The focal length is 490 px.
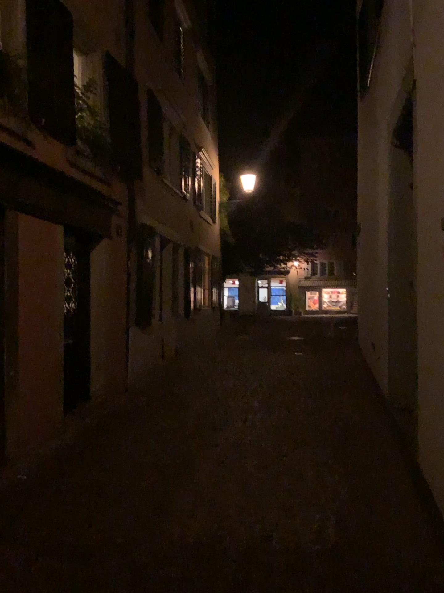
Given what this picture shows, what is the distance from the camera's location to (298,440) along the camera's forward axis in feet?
15.3

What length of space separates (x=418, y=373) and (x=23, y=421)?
10.6 ft

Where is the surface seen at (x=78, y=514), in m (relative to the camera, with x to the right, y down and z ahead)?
(-0.96, 1.50, 3.32)

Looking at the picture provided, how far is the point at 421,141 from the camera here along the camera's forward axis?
3436 mm

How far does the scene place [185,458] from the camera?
4.32 meters

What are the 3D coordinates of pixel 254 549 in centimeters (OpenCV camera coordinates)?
(19, 151, 288)

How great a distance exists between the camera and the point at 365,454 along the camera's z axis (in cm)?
425

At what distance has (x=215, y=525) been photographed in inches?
124

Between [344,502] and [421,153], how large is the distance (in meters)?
2.47

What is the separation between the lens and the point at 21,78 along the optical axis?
3.88 meters

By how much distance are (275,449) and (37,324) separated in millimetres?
2432

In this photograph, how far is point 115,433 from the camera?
4.96 metres

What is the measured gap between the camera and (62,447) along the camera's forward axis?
178 inches

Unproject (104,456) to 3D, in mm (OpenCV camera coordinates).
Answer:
(-1029, 1460, 4344)

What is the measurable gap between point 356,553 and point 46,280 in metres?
3.41

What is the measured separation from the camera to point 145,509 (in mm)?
3396

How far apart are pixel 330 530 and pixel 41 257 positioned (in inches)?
129
